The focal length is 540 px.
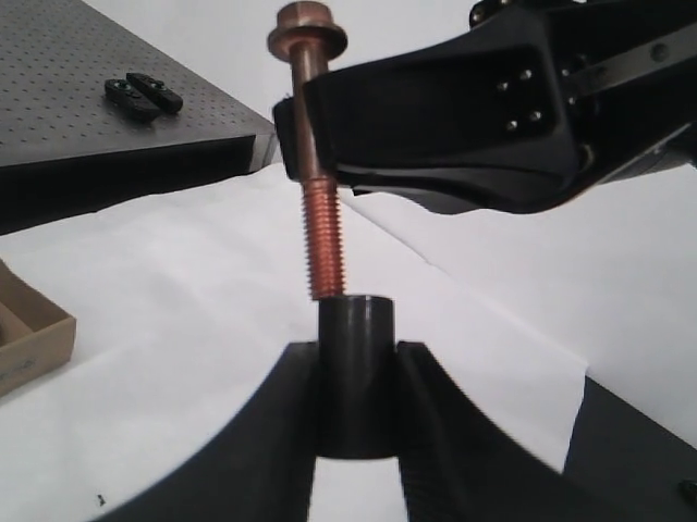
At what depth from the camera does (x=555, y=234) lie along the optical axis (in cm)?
71.7

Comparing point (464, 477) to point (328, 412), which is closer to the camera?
point (464, 477)

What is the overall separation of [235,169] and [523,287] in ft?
1.57

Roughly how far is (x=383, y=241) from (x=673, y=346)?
40.1 cm

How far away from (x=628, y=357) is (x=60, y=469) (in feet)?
2.15

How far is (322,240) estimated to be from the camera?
0.12m

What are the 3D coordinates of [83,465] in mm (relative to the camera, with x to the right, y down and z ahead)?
(-187, 161, 382)

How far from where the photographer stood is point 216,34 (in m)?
0.94

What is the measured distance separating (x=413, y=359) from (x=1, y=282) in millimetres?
471

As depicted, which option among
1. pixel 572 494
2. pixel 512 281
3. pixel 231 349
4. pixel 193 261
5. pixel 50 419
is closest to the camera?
pixel 572 494

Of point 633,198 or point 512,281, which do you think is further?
point 512,281

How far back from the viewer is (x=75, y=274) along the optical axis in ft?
1.75

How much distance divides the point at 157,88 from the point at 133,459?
558 mm

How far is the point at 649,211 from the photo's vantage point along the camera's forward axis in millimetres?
651

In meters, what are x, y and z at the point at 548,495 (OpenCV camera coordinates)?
(0.023, 0.030, 0.063)

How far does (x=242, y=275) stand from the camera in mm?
628

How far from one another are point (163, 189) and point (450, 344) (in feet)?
1.46

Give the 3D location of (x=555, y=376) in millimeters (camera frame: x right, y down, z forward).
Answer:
(264, 179, 694)

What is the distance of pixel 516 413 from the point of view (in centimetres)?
60.2

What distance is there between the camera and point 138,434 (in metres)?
0.42

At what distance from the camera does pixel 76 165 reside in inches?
24.47

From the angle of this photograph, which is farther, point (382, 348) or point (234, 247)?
point (234, 247)

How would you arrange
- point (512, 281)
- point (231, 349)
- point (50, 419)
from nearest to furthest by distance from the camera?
point (50, 419)
point (231, 349)
point (512, 281)
